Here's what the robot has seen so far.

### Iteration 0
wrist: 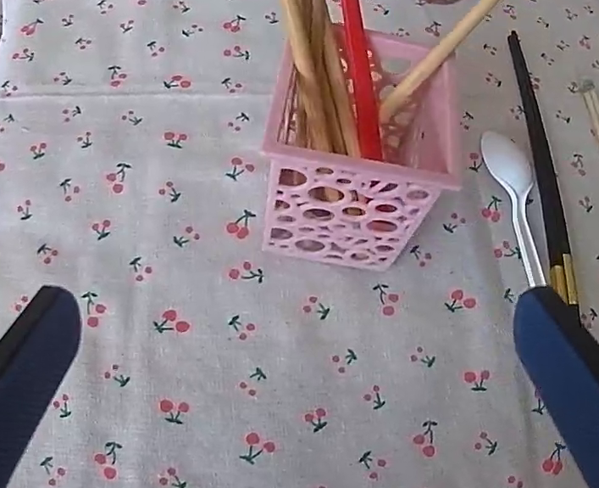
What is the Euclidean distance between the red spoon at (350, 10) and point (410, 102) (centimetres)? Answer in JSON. {"result_cm": 5.9}
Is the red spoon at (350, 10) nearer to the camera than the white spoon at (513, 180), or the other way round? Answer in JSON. {"result": "red spoon"}
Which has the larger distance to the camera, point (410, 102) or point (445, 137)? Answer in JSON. {"result": "point (410, 102)"}
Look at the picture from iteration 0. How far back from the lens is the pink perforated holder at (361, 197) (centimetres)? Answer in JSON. {"result_cm": 21.1}
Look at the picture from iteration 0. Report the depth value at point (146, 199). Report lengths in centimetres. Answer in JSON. {"result_cm": 27.8}

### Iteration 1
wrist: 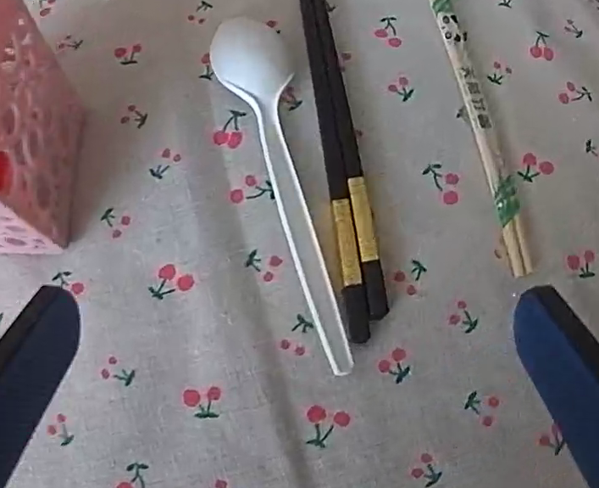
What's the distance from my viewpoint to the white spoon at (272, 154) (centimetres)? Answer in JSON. {"result_cm": 19.9}

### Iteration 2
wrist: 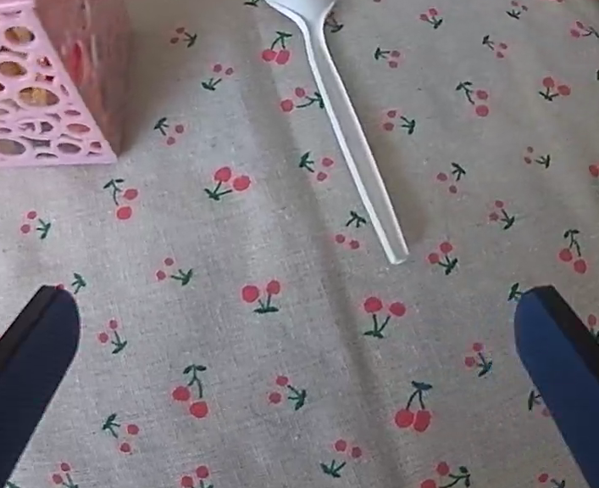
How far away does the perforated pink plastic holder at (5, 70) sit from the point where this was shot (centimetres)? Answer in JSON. {"result_cm": 13.0}
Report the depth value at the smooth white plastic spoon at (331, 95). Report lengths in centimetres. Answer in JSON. {"result_cm": 20.2}
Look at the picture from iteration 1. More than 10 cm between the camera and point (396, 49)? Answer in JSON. {"result": true}
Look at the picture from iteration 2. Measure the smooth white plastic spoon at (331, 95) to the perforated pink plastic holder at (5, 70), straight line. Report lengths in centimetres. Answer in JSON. {"result_cm": 12.4}

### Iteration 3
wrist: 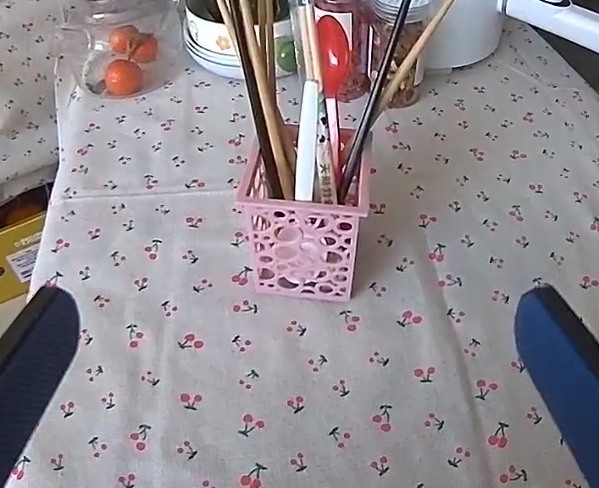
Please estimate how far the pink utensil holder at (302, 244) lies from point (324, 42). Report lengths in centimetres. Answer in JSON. {"result_cm": 12.9}
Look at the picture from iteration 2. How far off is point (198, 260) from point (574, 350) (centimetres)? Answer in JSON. {"result_cm": 13.1}
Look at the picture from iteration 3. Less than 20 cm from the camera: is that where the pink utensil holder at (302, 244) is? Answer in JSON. {"result": false}
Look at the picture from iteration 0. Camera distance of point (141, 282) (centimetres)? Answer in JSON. {"result_cm": 26.0}
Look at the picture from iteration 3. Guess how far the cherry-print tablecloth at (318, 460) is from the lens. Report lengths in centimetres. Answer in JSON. {"result_cm": 29.5}
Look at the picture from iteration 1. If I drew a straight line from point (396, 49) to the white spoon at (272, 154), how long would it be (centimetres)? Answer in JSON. {"result_cm": 7.6}
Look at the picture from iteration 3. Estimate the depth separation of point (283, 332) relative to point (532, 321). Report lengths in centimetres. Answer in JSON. {"result_cm": 25.2}
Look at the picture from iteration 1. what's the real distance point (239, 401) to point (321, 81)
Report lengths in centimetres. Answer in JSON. {"result_cm": 12.7}
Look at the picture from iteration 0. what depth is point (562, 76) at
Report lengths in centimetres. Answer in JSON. {"result_cm": 35.7}
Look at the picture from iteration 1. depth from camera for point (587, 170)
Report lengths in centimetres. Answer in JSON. {"result_cm": 19.6}
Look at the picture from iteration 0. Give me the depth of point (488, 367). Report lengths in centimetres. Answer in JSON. {"result_cm": 25.8}
